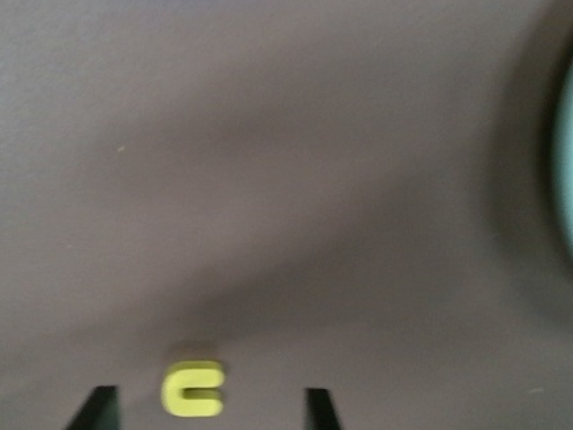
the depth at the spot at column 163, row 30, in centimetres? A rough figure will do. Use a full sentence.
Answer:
The camera sees the spot at column 163, row 30 at a depth of 19cm.
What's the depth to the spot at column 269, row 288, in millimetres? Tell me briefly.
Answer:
The depth of the spot at column 269, row 288 is 219mm.
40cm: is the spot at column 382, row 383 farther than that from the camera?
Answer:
No.
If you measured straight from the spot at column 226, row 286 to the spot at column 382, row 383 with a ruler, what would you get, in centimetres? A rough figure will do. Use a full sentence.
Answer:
The real-world distance between the spot at column 226, row 286 and the spot at column 382, row 383 is approximately 9cm.
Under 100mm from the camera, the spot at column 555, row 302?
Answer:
No.
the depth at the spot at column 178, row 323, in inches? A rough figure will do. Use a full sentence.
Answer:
The spot at column 178, row 323 is at a depth of 8in.
